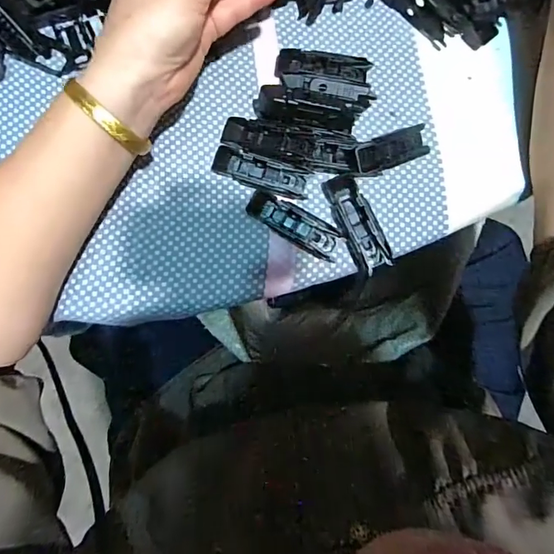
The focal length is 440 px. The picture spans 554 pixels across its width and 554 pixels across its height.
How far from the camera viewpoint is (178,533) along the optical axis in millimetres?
267

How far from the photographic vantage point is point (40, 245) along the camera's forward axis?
0.231m

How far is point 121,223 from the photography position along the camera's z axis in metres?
0.293

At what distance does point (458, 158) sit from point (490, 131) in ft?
0.111

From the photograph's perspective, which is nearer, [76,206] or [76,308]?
[76,206]

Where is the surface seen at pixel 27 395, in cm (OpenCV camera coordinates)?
(-13.9, 6.1, 26.1)

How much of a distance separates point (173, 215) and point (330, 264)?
0.112 metres

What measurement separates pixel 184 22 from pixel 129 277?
0.165m

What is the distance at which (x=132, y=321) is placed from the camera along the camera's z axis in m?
0.297

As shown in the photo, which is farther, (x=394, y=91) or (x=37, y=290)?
(x=394, y=91)

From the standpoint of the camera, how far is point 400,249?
303 millimetres

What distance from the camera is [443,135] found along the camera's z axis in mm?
302

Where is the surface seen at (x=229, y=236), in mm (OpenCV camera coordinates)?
(-32, -31, 297)

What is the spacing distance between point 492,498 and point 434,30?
0.298 metres

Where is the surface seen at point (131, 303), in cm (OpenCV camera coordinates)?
(-9.5, 1.3, 29.4)

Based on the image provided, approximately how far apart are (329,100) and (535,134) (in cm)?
15.3

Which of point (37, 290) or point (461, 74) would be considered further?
point (461, 74)

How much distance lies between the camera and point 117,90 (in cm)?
20.3

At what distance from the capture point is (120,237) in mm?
292

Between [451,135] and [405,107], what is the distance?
0.038 m

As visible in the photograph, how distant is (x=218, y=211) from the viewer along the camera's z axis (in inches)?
11.66
